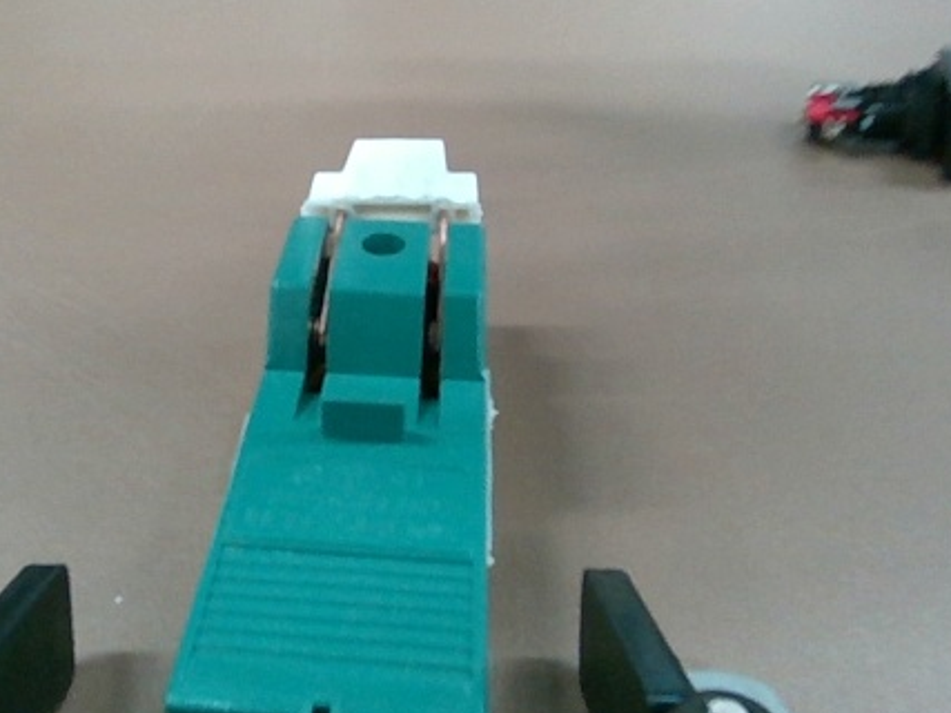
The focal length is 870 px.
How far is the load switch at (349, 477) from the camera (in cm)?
14.5
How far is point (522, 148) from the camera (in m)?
0.326
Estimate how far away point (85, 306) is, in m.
0.242
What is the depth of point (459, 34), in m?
0.438
